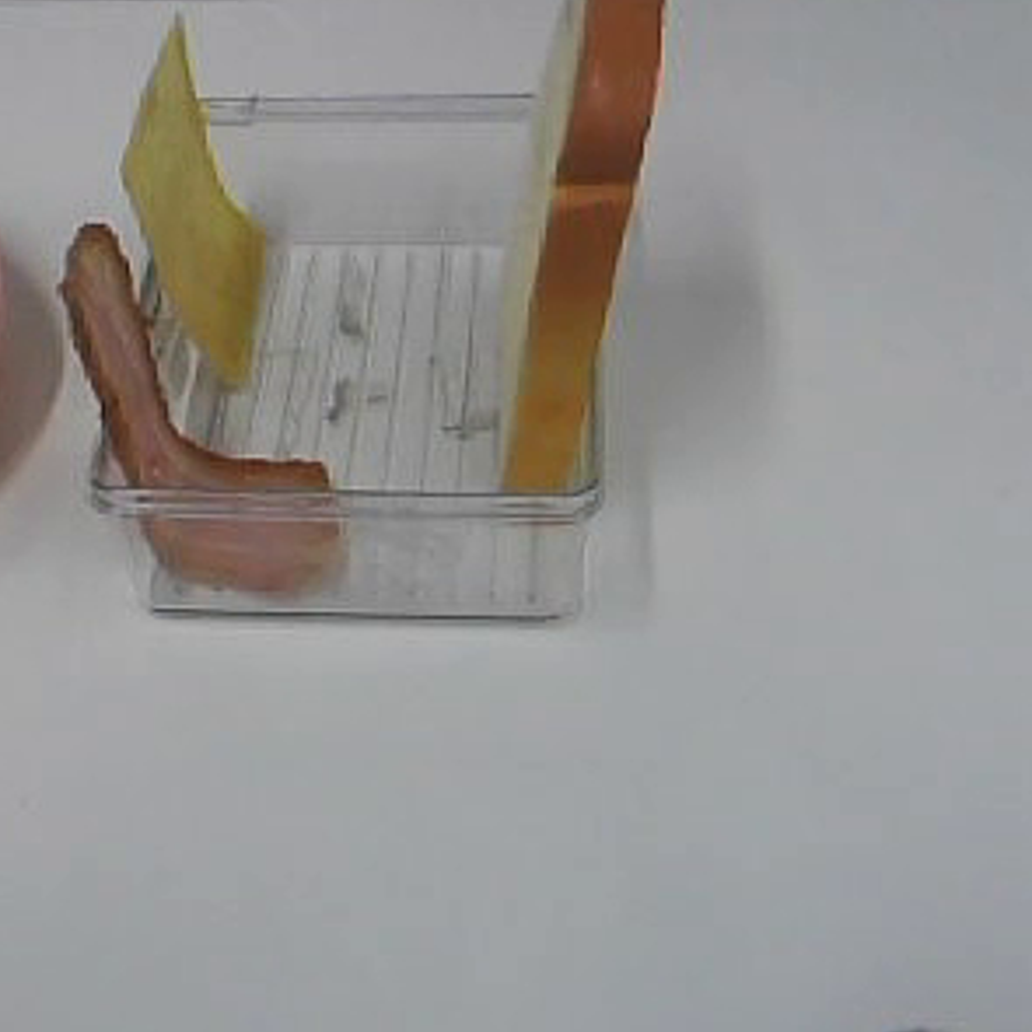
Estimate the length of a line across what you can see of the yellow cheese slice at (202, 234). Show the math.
Real size: about 8.7 cm
Edge pixels: (147, 90), (251, 361)
Size in the image = sqrt((251 - 147)^2 + (361 - 90)^2) = 290 px
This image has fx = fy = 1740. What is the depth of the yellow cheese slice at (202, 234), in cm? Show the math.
Depth = focal length * real size / size in the image = 1740 * 8.7 / 290 = 52.2 cm
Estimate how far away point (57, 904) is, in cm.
42.2
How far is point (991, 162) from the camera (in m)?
0.60
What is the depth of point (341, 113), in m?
0.56
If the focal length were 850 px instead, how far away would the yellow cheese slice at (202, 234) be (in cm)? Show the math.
Depth = focal length * real size / size in the image = 850 * 8.7 / 290 = 25.5 cm
